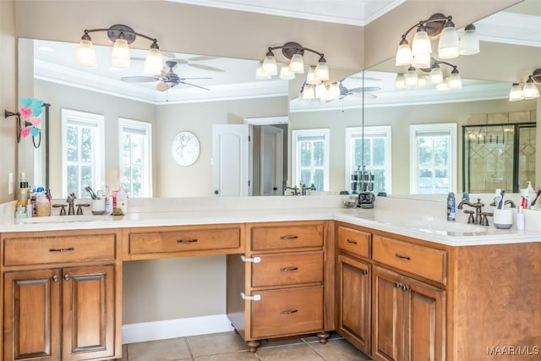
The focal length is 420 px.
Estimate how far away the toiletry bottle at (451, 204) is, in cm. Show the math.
Edge pixels: (451, 191), (451, 221)
True size ≈ 16.9 cm
Size in pixels = 221 - 191 = 30 px
Depth = focal length · true size / size in pixels = 420 · 16.9 / 30 = 236.6 cm
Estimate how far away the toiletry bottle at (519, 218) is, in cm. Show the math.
Edge pixels: (520, 205), (520, 230)
True size ≈ 12.0 cm
Size in pixels = 230 - 205 = 25 px
Depth = focal length · true size / size in pixels = 420 · 12.0 / 25 = 201.6 cm
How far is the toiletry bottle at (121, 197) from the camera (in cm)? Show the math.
Edge pixels: (122, 186), (122, 212)
True size ≈ 17.4 cm
Size in pixels = 212 - 186 = 26 px
Depth = focal length · true size / size in pixels = 420 · 17.4 / 26 = 281.1 cm
